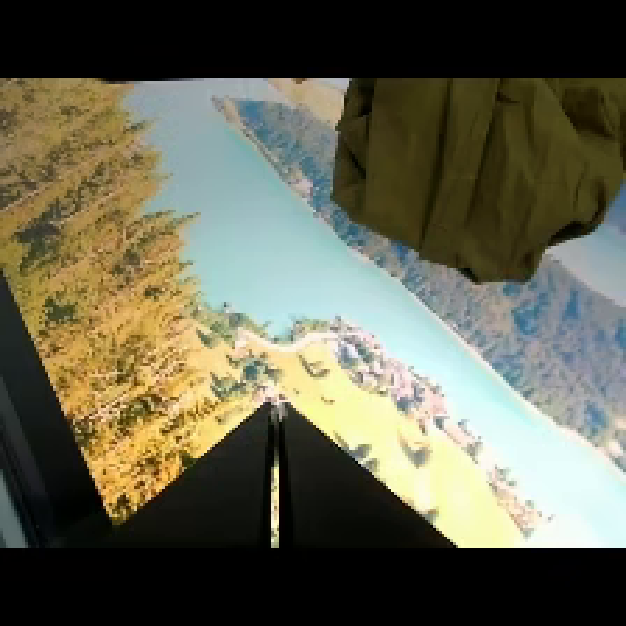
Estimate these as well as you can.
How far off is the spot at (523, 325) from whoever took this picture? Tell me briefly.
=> Approximately 537 mm.
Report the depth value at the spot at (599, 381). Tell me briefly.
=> Close to 509 mm.
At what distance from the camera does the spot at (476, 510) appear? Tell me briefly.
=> Looks like 464 mm.
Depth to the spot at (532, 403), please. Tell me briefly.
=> 504 mm, roughly.
